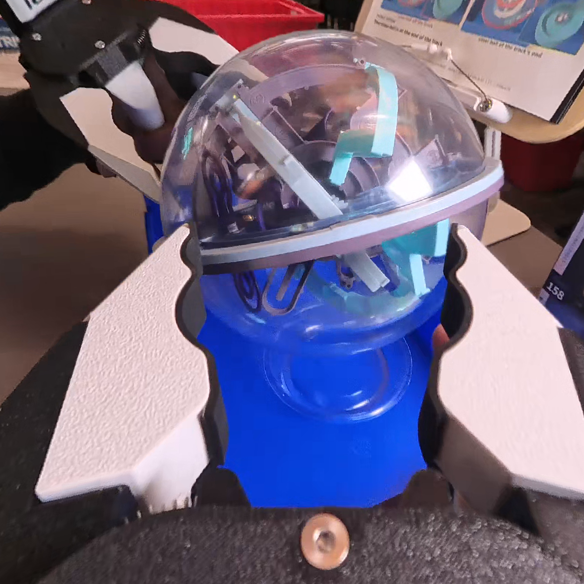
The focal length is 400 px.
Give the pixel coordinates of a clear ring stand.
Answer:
(336, 378)

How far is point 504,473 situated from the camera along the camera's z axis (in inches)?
2.41

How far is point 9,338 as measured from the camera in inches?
14.22

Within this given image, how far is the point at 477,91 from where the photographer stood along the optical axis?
340 millimetres

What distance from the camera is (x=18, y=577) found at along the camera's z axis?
56 millimetres

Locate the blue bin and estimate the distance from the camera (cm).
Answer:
(315, 465), 27.3 cm

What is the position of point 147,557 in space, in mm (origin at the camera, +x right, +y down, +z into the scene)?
(-16, 31, 53)

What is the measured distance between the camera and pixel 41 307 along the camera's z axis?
0.386 metres

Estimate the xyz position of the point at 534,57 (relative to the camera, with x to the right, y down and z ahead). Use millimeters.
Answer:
(205, -199, 302)

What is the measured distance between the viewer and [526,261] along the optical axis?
424 mm

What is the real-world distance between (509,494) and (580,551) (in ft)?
0.036

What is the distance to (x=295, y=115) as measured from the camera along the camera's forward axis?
0.137 meters

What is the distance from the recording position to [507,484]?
2.41 inches
